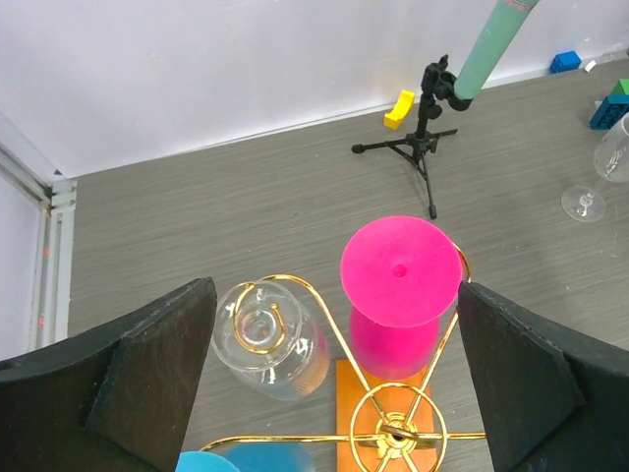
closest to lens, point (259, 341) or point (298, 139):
Point (259, 341)
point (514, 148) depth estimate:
72.0 centimetres
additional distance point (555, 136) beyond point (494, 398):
61.4 centimetres
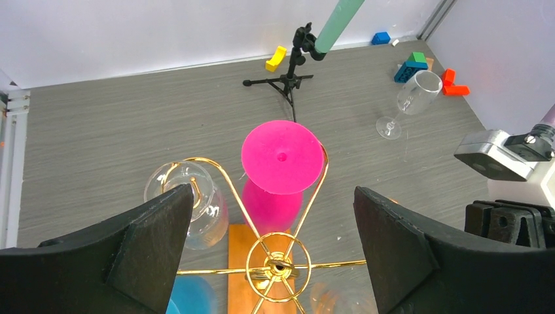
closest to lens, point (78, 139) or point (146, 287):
Point (146, 287)
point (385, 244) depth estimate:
10.7 centimetres
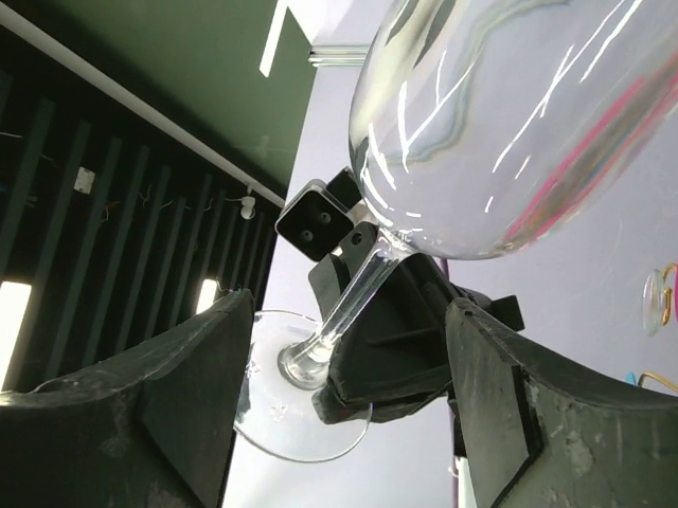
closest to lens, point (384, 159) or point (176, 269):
Point (384, 159)
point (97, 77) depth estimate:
167.2 centimetres
